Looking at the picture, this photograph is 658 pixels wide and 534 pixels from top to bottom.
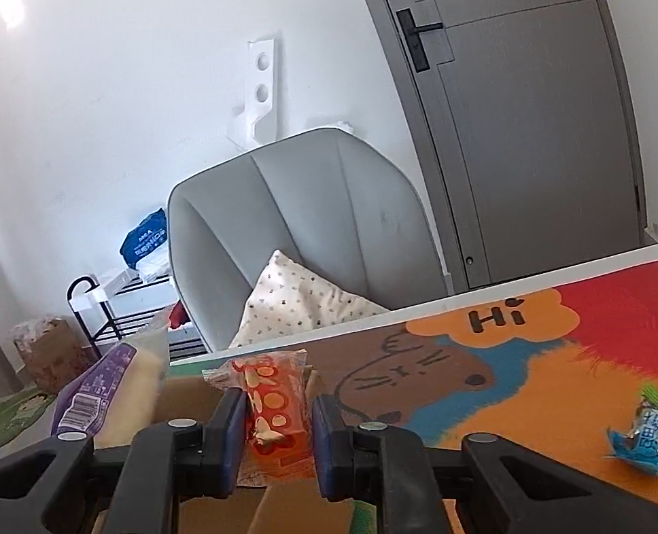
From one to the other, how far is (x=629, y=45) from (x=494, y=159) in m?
0.70

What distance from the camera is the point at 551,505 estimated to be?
6.4 centimetres

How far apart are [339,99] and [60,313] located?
71.50 inches

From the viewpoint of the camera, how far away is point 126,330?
7.802 ft

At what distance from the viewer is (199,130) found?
192.6cm

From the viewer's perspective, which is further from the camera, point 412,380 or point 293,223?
point 293,223

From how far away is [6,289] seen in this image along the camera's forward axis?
8.017 feet

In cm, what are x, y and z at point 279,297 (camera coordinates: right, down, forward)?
(-8.6, 5.2, 87.1)

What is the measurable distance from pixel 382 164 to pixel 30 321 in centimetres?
230.1

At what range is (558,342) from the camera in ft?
1.27

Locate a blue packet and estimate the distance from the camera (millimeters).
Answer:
(648, 437), 234 millimeters

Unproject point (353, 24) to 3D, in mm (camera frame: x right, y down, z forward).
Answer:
(102, -873, 1687)

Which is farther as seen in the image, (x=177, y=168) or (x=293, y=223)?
(x=177, y=168)

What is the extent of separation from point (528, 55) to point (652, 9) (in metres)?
0.54

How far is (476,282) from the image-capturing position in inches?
79.42

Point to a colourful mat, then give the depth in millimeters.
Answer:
(603, 349), 355 millimeters

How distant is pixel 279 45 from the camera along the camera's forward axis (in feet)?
5.74

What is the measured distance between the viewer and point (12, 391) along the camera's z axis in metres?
2.47

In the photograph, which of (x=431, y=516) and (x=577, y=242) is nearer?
(x=431, y=516)

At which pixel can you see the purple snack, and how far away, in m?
(114, 397), 0.212 m
